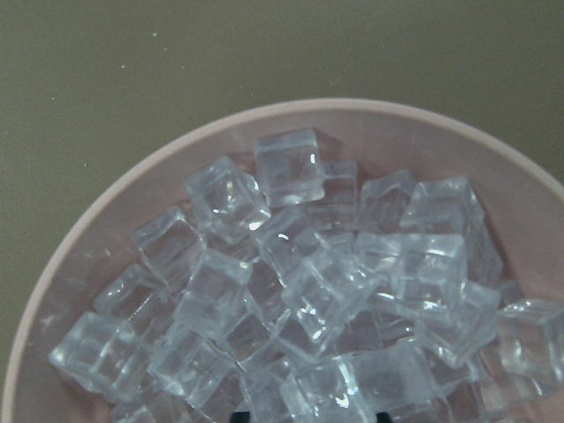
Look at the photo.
[request] For this image, determine the depth of the surface at x=280, y=77. Round it.
[reply] 23 cm
[request] does the surface at x=241, y=265 sit closer to the lens than the surface at x=515, y=141 does
(yes/no)
[reply] yes
[request] Quick one: depth of the surface at x=64, y=155? Round it.
[reply] 23 cm
[request] How far away does the surface at x=323, y=77 sit from the point where this was shot? Round it.
[reply] 23 cm
[request] Check whether the surface at x=132, y=92 lies at a greater depth than the surface at x=166, y=346. (yes/no)
[reply] yes
